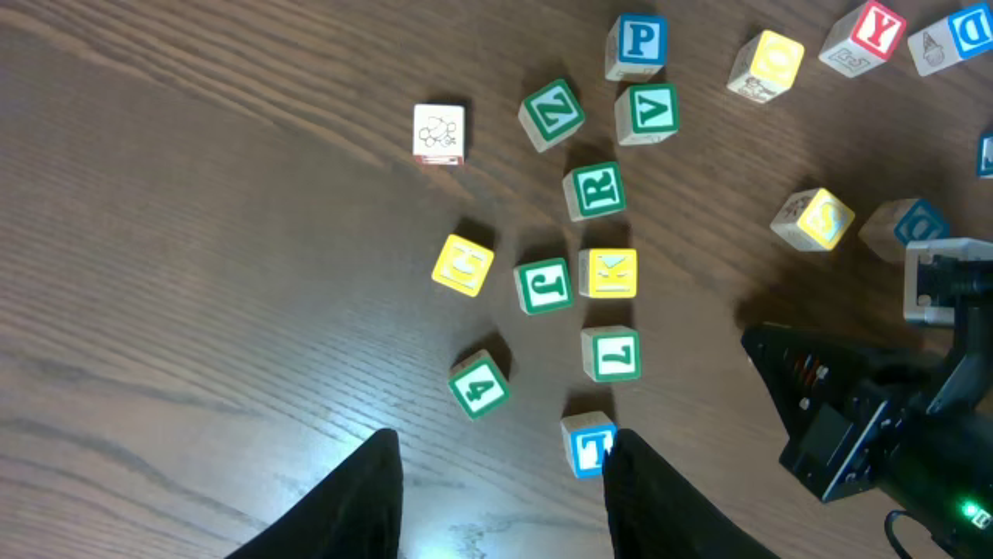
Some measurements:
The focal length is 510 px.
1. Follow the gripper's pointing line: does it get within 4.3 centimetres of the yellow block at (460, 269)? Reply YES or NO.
NO.
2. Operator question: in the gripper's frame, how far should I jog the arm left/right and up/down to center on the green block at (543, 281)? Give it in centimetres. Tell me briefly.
Move the gripper 2.7 centimetres right and 6.5 centimetres down.
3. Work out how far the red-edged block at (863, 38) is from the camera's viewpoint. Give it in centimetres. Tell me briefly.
I'd say 31.9 centimetres.
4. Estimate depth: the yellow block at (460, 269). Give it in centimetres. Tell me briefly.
The yellow block at (460, 269) sits about 30.6 centimetres away.
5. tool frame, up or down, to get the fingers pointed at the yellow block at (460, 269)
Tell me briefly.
You'd move down.
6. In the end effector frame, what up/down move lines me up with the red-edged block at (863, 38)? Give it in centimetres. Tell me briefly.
Just 7.1 centimetres up.
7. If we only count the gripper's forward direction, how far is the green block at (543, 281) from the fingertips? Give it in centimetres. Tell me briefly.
About 20.7 centimetres along the axis.
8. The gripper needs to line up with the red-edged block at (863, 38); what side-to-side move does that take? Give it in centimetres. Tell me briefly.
Something like 23.3 centimetres right.
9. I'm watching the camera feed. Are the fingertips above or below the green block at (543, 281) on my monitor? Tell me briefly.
In the image, the fingertips are below the green block at (543, 281).
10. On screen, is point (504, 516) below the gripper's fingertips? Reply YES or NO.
YES.
